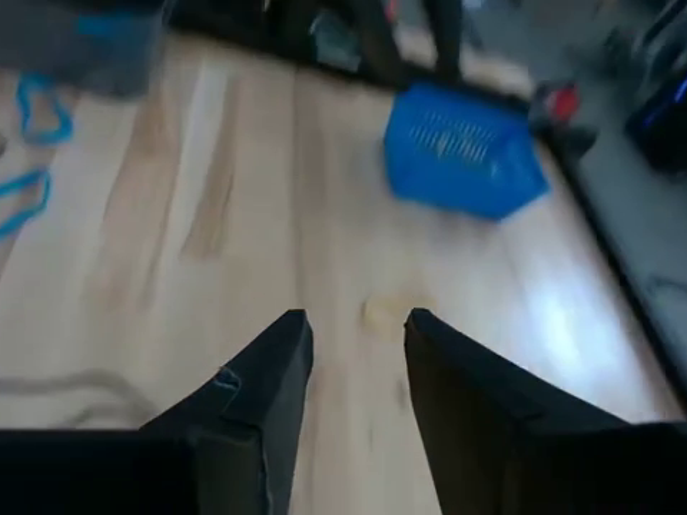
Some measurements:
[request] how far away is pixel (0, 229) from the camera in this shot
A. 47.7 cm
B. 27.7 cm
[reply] B
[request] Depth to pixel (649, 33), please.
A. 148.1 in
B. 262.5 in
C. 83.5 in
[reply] A
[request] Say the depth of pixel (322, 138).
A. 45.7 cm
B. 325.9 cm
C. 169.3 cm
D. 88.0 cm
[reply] A
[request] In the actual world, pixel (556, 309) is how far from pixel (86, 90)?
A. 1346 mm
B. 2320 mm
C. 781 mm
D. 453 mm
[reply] D
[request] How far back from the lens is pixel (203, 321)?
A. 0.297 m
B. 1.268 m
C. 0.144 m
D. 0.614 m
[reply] A
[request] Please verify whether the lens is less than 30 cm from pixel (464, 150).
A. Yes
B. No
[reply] B
